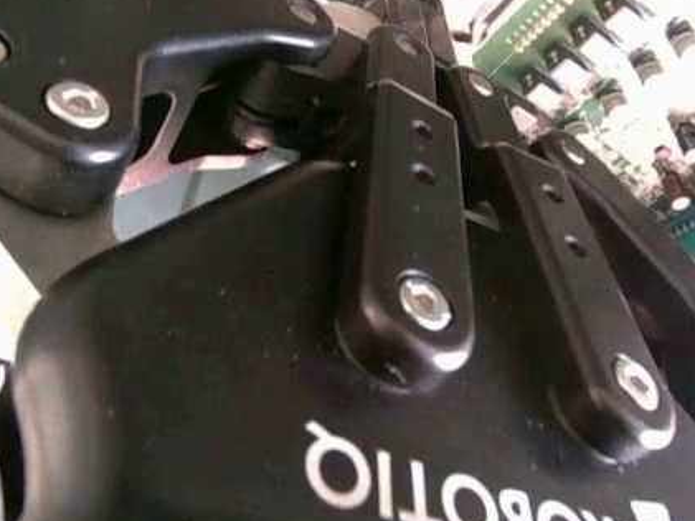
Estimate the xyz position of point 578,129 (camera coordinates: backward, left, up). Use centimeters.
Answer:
(-21.3, -7.5, 4.3)

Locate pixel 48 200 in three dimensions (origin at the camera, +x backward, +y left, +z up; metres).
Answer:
(-0.069, 0.032, 0.006)

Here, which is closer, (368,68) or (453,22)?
(368,68)

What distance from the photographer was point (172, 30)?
8.6 centimetres

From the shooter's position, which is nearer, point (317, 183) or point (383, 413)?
point (383, 413)

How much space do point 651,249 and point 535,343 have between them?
0.038m

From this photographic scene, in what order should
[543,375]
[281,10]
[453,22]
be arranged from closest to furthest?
[543,375] < [281,10] < [453,22]

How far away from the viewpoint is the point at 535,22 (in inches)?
7.48

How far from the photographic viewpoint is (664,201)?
240 millimetres

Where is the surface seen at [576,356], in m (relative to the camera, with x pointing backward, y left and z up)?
(-0.071, -0.024, -0.010)

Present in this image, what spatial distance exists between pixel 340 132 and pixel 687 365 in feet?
0.195

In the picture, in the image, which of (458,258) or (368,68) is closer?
(458,258)

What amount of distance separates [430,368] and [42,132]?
45 millimetres

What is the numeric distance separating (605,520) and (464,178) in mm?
55

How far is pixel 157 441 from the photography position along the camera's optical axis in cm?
5.0

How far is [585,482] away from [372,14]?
0.325ft

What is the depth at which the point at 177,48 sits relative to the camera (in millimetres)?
85

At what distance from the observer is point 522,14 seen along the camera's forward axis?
0.188 m

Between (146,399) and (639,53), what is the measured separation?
19.2 cm

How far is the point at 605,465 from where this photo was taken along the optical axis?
68mm

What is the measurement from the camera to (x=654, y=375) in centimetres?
7.3

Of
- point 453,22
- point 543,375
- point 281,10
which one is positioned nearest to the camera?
point 543,375

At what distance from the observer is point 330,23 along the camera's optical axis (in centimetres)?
10.6
